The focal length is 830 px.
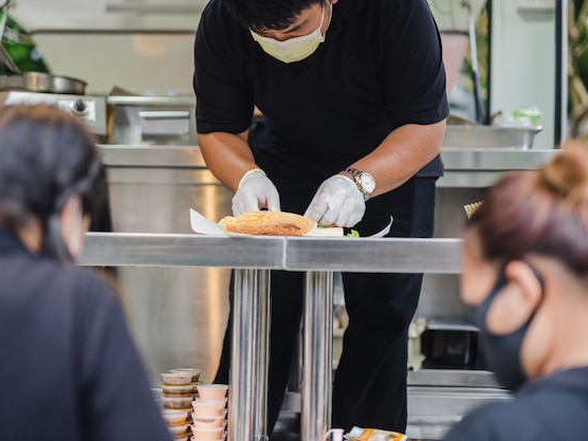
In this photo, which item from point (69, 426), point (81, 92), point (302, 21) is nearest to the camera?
point (69, 426)

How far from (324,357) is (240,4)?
0.80 m

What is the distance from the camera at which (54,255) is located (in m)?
0.90

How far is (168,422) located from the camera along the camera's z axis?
1675 millimetres

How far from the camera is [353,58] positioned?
220 cm

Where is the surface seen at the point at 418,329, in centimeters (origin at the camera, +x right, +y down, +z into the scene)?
(47, 41, 312)

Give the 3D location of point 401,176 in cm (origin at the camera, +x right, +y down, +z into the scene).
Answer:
(28, -12, 219)

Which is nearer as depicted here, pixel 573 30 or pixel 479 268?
pixel 479 268

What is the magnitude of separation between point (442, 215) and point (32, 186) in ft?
8.50

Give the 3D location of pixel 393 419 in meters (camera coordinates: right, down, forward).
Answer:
(0.27, 0.54, 2.26)

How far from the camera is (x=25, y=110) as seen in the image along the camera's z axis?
3.03ft

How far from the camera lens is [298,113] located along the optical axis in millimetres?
2299

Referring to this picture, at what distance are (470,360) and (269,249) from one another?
1877mm

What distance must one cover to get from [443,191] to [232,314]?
172 centimetres

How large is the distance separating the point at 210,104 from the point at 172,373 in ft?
2.93

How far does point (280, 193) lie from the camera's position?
241 cm

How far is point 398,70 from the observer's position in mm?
2179

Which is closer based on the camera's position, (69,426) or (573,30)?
(69,426)

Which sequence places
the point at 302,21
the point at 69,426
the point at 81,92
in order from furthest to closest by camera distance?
1. the point at 81,92
2. the point at 302,21
3. the point at 69,426

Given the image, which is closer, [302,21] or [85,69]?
[302,21]

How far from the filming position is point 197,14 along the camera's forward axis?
13.6 feet

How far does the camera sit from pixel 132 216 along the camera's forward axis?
10.5ft

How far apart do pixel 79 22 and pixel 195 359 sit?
6.30 ft
